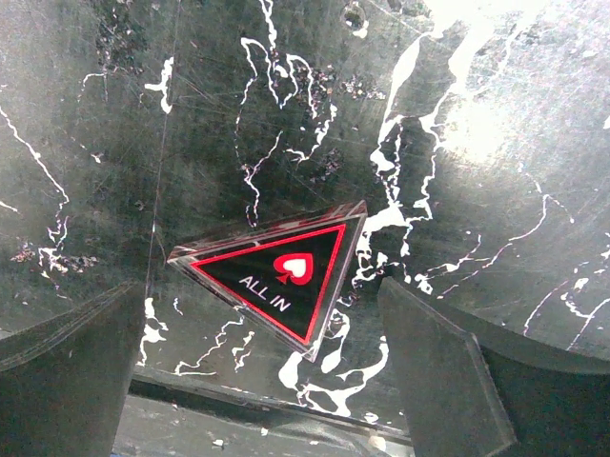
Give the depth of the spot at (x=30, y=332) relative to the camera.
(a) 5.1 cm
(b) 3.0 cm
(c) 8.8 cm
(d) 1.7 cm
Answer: (c)
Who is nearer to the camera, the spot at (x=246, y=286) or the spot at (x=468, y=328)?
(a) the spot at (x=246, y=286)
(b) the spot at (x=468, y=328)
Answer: (b)
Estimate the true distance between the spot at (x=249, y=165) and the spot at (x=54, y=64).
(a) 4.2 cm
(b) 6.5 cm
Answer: (b)
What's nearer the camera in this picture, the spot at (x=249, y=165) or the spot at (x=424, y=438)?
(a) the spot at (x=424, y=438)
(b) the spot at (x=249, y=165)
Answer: (a)
